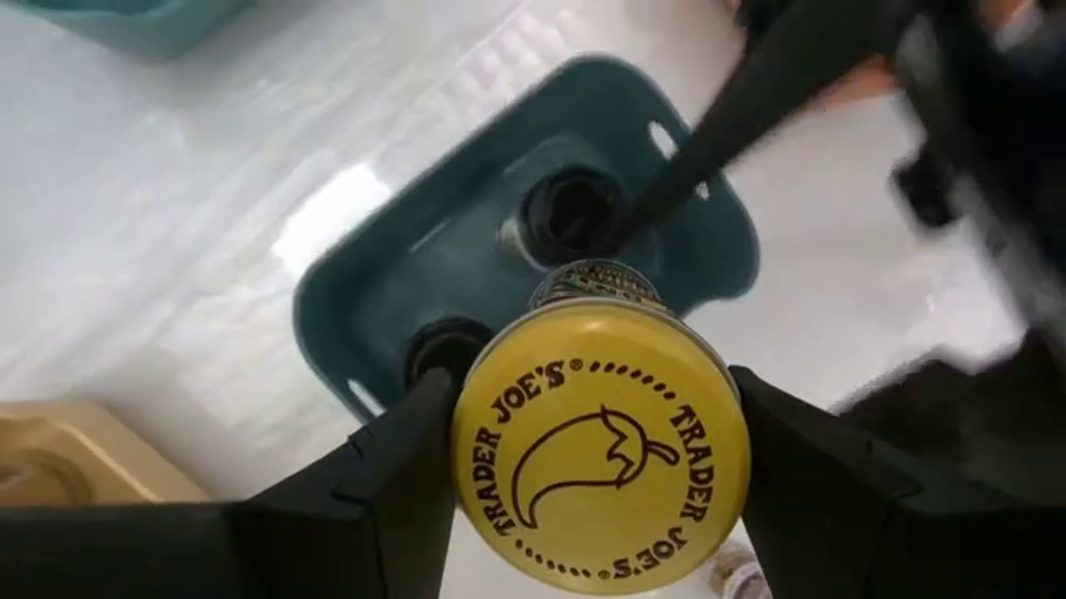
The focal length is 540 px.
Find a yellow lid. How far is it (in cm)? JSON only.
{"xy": [602, 460], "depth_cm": 8.2}
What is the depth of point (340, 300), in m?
0.269
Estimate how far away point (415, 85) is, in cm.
30.8
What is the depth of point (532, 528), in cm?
8.6
